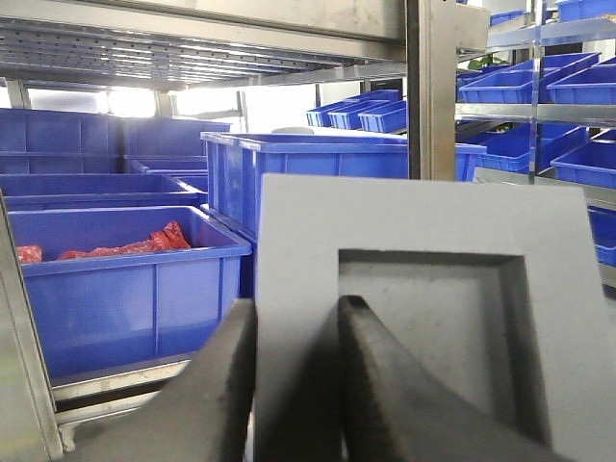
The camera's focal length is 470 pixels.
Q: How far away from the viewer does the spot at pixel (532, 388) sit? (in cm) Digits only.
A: 13
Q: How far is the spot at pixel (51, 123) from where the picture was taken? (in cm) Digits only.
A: 178
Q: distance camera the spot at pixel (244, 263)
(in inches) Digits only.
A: 31
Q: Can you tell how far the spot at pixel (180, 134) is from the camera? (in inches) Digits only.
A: 78
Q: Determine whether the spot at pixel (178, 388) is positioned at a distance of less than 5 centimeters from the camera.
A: no
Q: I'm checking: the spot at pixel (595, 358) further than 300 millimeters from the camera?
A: no
